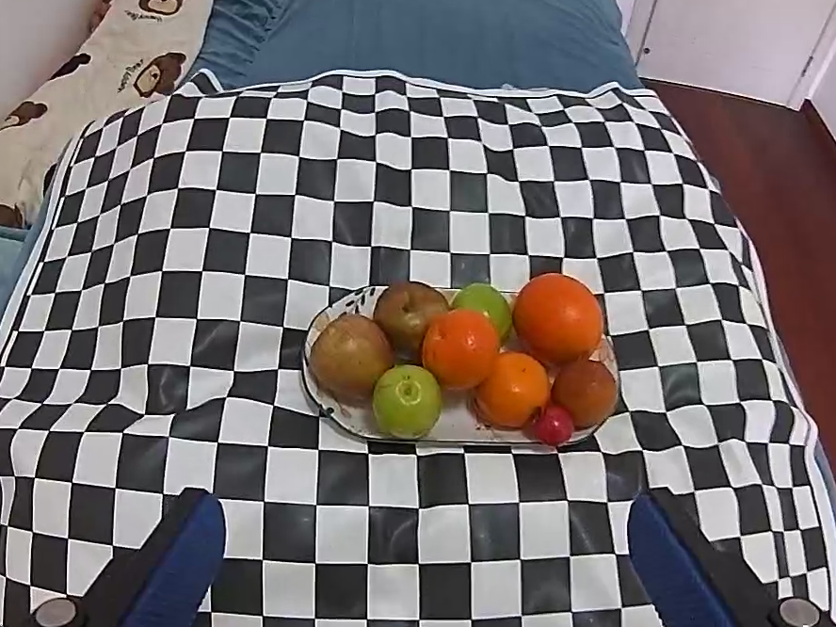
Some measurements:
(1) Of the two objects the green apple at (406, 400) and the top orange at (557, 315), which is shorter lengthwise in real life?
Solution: the green apple
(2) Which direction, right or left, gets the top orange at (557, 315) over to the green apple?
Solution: left
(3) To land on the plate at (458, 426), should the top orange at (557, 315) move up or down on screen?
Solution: down
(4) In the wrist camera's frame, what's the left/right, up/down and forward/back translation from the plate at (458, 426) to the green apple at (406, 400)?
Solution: left by 4.1 cm, up by 2.8 cm, back by 5.6 cm
